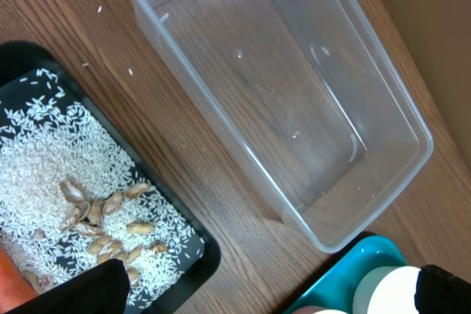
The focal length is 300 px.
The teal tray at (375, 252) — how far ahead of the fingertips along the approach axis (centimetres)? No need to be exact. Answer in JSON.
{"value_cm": 26}

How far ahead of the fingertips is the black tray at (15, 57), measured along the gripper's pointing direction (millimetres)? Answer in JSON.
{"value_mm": 203}

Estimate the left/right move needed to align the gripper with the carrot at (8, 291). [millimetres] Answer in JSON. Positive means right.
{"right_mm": -220}

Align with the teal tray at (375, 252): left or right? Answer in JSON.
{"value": "right"}

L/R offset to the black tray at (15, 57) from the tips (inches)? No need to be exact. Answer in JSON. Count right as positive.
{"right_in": -9}

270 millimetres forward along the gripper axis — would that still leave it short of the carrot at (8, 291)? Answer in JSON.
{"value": false}

